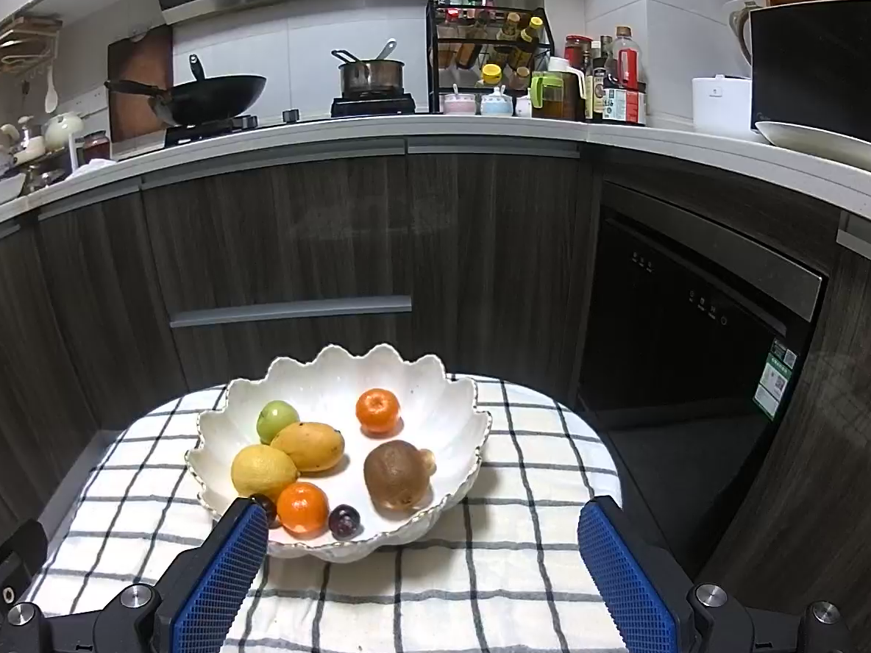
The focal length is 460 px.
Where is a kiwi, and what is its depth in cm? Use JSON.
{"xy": [395, 474], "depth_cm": 37.7}
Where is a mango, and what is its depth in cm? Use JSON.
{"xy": [309, 446], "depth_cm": 42.3}
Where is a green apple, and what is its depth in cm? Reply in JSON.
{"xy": [277, 419], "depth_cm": 45.3}
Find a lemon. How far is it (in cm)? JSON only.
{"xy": [262, 470], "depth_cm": 38.0}
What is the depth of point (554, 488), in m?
0.421
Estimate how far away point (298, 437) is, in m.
0.425
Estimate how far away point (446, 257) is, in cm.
94.2
